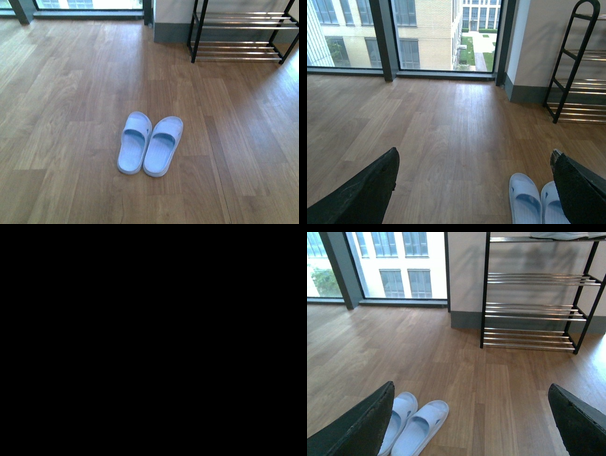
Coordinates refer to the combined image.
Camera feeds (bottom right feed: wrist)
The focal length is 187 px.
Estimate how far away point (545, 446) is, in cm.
58.2
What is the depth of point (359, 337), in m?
1.206
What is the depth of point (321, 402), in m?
0.765
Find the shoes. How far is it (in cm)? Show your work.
Location: (419, 428)
Opposite edges: (407, 420), (431, 438)
Span in pixels = √((431 - 407)² + (438 - 420)²) = 30 px
Real span ≈ 10.5 cm
Distance = focal length · real span / span in pixels = 187 · 10.5 / 30 = 65.5 cm
